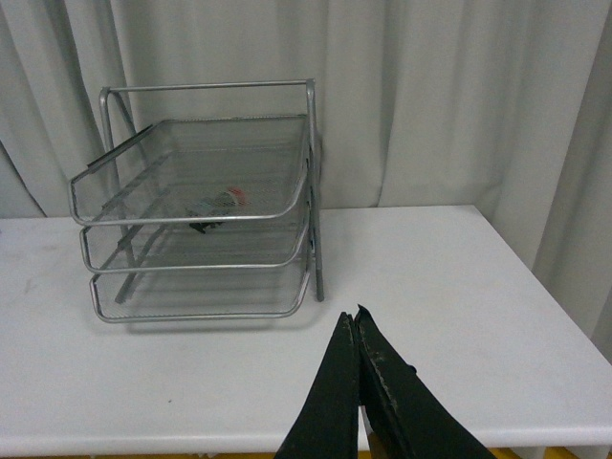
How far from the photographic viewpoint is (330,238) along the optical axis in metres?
0.660

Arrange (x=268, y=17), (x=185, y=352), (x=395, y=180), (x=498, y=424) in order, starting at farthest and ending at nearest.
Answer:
(x=395, y=180) → (x=268, y=17) → (x=185, y=352) → (x=498, y=424)

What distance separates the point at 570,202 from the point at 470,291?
32.4cm

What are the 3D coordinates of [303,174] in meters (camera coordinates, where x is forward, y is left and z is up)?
(0.427, 0.003, 0.067)

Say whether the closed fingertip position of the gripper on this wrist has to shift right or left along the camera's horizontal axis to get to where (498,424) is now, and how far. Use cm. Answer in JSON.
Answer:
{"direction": "right", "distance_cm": 17.3}

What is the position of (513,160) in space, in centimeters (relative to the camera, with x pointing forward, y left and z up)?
(65.5, -35.7, 12.8)

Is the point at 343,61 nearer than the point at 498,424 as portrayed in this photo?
No

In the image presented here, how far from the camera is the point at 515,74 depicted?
60.3cm

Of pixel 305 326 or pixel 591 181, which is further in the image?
pixel 591 181

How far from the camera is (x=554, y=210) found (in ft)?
2.282

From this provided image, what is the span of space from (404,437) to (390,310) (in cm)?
45.5

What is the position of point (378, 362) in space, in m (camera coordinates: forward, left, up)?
(0.077, -0.015, -0.026)

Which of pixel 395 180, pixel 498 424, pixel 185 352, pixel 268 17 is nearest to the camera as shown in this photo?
pixel 498 424

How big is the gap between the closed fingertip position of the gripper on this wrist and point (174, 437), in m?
0.334

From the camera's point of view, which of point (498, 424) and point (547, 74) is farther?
point (547, 74)

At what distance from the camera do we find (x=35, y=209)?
76.7cm

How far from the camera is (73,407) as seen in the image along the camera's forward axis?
38.6 cm

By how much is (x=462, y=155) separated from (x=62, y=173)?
0.743 meters

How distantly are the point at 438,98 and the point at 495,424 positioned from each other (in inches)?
19.16

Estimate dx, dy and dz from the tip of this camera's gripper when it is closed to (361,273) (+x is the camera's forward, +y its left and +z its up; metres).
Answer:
(0.470, -0.075, -0.037)

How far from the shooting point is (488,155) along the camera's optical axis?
2.253 feet

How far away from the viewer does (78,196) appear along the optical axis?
0.424 m

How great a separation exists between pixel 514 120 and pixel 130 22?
62.9cm

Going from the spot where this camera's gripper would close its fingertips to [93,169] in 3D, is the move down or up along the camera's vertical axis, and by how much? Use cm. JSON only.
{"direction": "up", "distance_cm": 10.1}

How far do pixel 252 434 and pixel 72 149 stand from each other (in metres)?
0.576

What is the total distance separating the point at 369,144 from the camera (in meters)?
0.674

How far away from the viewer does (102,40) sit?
573mm
